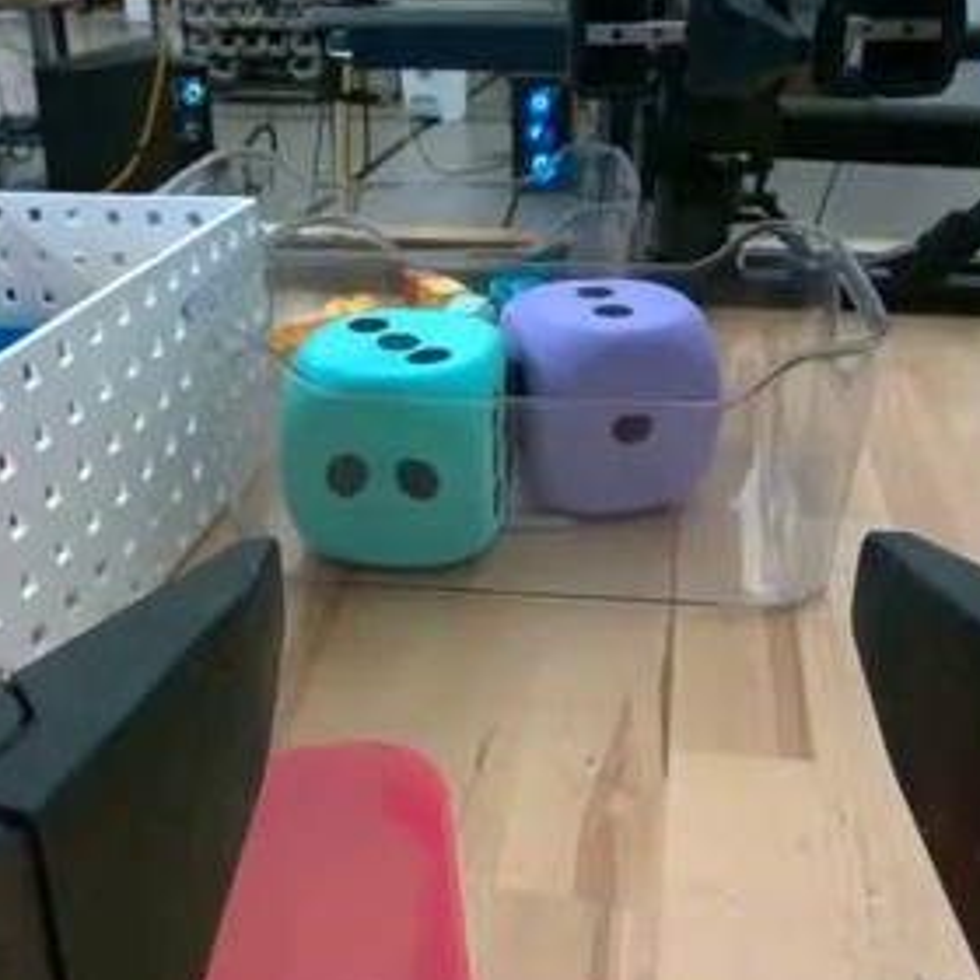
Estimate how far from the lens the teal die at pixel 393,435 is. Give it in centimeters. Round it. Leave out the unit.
42
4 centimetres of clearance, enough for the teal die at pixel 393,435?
no
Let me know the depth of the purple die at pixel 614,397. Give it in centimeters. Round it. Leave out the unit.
46
